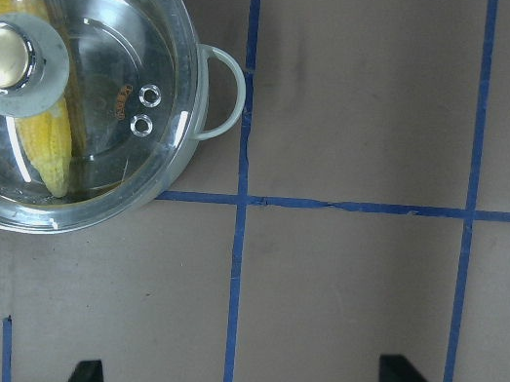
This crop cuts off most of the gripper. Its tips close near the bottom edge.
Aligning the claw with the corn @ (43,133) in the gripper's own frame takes 5.9 inches left and 3.8 inches up.
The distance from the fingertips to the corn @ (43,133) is 11.4 inches.
